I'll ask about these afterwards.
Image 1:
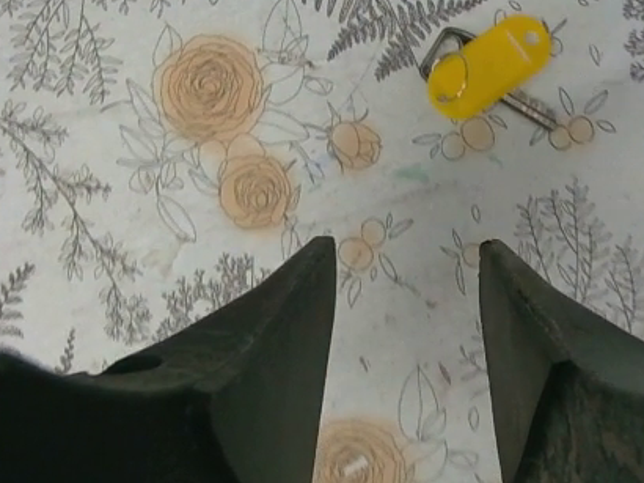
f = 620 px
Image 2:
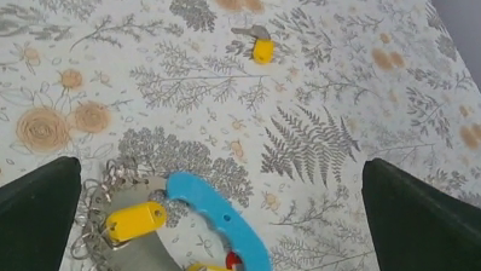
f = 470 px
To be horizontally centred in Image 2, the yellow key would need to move right.
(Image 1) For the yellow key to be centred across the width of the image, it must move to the left.
